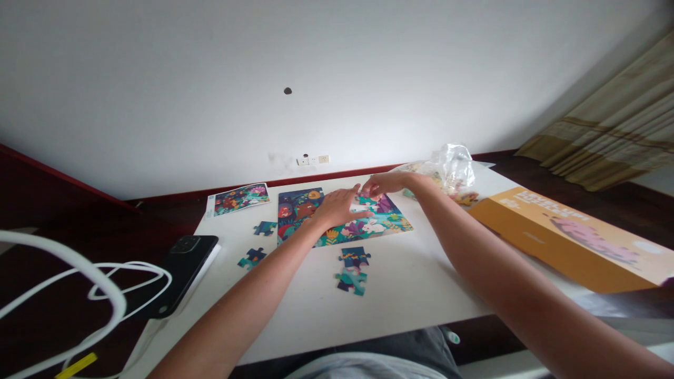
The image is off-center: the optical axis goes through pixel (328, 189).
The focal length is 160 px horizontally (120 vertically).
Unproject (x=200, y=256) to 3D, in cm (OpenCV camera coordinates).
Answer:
(-25.0, 17.4, 31.8)

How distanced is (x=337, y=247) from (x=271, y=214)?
205mm

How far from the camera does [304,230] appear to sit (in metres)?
0.333

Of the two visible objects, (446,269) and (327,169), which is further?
(327,169)

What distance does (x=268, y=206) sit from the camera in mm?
462

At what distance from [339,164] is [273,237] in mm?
1144

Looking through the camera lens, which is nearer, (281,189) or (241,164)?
(281,189)

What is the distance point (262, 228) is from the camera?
0.405 metres

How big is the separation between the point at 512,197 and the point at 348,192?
14.15 inches

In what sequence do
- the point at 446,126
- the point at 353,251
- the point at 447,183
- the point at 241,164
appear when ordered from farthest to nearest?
1. the point at 241,164
2. the point at 446,126
3. the point at 447,183
4. the point at 353,251

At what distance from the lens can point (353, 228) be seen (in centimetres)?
38.5

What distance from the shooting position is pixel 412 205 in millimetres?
427

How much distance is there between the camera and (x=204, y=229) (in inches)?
16.62

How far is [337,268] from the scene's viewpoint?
0.316 metres

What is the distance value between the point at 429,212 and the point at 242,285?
0.350 metres

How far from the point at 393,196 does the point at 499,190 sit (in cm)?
29.1

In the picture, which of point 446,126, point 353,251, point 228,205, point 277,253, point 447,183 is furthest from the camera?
point 446,126

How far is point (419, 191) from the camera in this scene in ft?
0.995

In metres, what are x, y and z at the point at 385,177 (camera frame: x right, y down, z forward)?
(0.126, -0.032, 0.356)

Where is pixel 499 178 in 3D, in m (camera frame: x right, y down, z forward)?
(0.500, -0.040, 0.475)

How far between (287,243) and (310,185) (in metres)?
0.261

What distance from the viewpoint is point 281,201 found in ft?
1.554

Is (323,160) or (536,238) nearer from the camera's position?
(536,238)
